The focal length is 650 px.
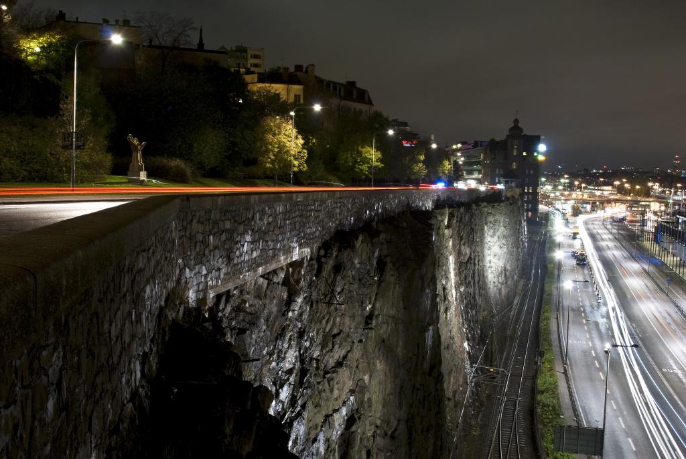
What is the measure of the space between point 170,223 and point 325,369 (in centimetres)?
650

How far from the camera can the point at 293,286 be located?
11680 mm

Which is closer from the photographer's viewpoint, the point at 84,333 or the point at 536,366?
the point at 84,333

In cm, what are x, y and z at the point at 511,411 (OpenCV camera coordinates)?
(903, 973, 3497)

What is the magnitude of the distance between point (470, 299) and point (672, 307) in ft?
116

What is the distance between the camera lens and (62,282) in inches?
125

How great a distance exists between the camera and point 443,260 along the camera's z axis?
28094mm

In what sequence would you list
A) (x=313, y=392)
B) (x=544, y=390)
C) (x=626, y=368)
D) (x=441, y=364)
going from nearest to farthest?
1. (x=313, y=392)
2. (x=441, y=364)
3. (x=544, y=390)
4. (x=626, y=368)

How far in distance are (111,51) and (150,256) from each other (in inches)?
2130

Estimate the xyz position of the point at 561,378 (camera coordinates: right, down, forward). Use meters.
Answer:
(14.35, 9.79, 42.97)

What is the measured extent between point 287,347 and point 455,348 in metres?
20.2

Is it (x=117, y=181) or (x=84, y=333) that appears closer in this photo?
(x=84, y=333)

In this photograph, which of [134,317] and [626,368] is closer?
[134,317]

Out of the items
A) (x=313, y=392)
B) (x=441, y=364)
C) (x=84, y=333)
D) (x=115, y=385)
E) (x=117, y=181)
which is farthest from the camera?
(x=117, y=181)

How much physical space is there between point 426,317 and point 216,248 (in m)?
14.0

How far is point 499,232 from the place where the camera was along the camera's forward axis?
180 ft

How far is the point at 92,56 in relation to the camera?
48594mm

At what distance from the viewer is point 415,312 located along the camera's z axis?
19906 mm

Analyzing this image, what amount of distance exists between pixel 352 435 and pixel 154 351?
29.1 ft

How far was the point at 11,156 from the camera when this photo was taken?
27.8m

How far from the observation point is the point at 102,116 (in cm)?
3875

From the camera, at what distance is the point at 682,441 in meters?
33.2

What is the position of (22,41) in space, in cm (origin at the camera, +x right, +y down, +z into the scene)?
(-1730, -1012, 3522)
